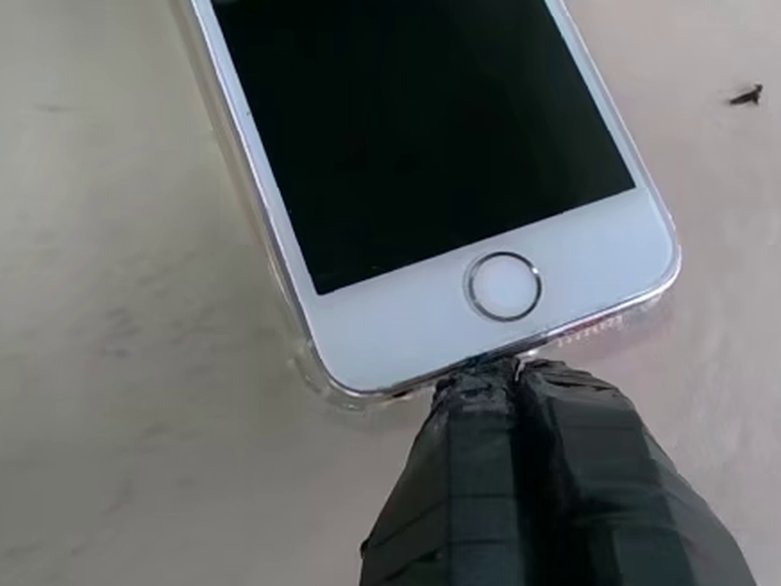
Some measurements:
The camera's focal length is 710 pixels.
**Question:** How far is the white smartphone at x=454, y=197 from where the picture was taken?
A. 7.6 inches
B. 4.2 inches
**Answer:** B. 4.2 inches

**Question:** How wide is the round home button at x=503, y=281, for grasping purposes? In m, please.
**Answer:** 0.011 metres

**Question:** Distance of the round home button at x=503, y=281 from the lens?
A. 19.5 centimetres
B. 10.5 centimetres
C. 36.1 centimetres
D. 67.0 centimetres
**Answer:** B. 10.5 centimetres

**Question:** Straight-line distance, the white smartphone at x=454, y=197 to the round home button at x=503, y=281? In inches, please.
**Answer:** 0.6 inches

